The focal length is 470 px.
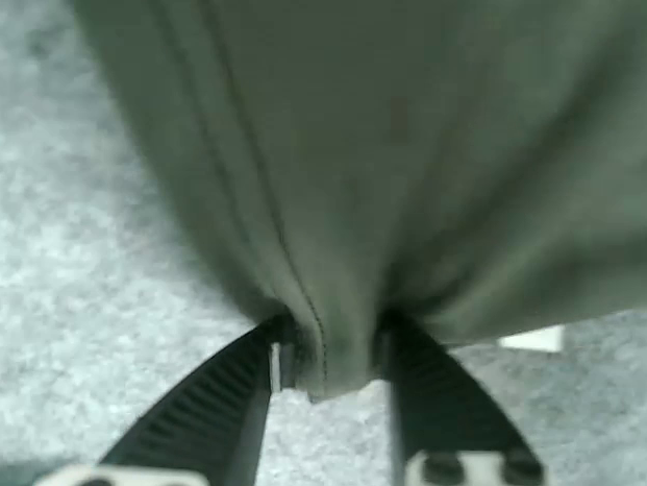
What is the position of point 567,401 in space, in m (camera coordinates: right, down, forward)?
(0.081, 0.053, 0.157)

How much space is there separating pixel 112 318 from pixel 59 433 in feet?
0.156

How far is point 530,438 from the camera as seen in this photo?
0.168 metres

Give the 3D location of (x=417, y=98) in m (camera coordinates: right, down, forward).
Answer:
(0.017, -0.027, 0.087)

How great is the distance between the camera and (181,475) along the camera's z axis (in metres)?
0.076

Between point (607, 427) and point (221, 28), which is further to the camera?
point (607, 427)

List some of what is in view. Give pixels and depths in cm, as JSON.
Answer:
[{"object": "cloth", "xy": [408, 152], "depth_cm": 9.3}]

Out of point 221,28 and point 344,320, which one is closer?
point 221,28

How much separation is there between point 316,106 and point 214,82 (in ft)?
0.060

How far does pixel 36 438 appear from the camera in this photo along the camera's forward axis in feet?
0.434

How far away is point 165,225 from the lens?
0.100m

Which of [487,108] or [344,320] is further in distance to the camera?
[344,320]

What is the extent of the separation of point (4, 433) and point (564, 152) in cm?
15.8

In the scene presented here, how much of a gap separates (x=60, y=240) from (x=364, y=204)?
64mm

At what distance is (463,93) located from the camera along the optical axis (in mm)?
88

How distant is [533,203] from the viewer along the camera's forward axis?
0.330 feet

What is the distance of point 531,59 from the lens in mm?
86

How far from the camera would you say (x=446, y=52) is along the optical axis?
8.3 centimetres
